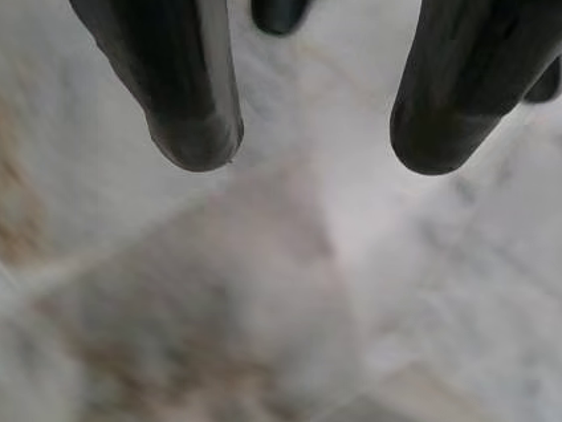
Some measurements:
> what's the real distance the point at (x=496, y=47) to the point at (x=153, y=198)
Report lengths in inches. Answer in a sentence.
That's roughly 23.3 inches.
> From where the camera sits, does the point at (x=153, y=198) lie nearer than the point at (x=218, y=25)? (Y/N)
N
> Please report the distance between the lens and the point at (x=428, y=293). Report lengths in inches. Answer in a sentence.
It's 26.0 inches away.
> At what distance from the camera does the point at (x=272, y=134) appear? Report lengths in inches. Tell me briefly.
Close to 24.4 inches.
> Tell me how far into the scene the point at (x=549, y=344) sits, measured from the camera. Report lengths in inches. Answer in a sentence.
The point at (x=549, y=344) sits about 27.0 inches away.
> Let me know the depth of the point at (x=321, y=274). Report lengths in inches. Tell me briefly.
25.5 inches or so.
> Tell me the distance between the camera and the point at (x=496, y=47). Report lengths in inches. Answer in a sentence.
I'd estimate 2.4 inches.
